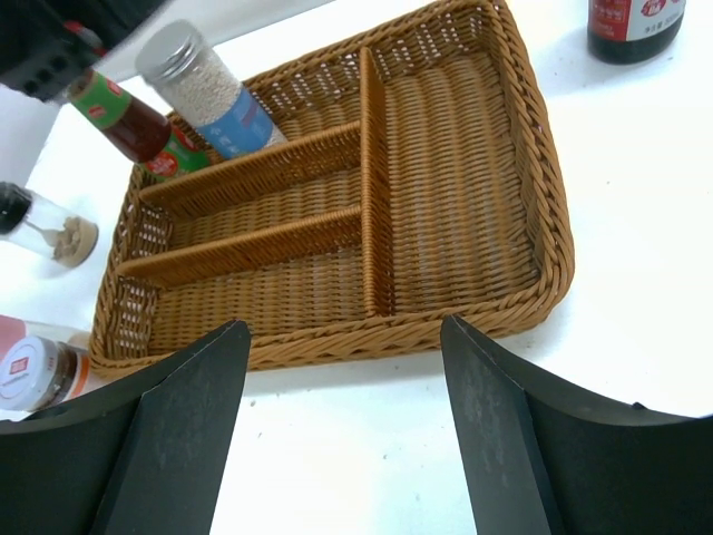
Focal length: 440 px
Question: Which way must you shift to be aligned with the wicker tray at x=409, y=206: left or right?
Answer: Right.

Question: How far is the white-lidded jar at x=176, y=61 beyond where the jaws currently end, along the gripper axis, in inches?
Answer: Approximately 10.1in.

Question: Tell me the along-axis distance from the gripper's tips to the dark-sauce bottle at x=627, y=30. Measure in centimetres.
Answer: Approximately 25.8cm.

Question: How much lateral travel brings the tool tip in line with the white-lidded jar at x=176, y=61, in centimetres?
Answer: Left by 13.2cm.

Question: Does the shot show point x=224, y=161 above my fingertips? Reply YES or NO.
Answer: YES.

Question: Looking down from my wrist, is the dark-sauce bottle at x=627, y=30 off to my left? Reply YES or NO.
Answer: NO.

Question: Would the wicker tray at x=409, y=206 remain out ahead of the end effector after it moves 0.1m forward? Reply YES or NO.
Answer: YES.

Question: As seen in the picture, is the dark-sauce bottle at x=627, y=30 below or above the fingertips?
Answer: Above.

